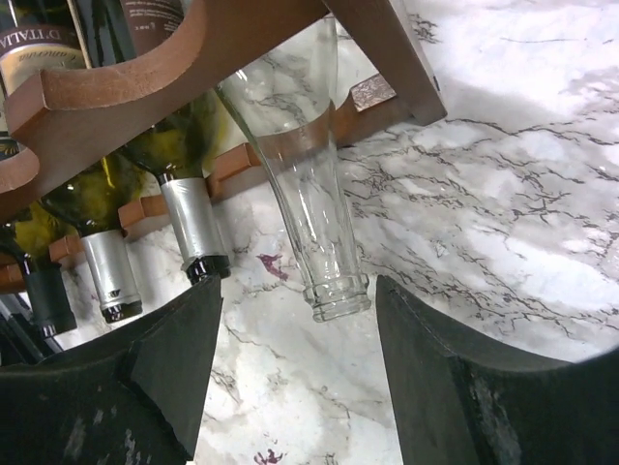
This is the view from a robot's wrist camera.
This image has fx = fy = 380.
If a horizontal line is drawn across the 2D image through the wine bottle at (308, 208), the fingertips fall below it.
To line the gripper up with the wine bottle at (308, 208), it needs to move 0.4 cm right.
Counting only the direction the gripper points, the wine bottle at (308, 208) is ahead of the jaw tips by 5.1 cm.
